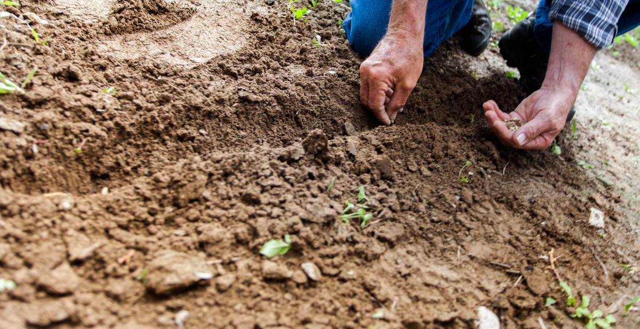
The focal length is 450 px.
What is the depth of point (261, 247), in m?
0.460
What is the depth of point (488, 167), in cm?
63.3
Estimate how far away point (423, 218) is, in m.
0.545
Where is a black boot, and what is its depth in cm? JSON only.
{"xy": [526, 56], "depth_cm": 83.8}
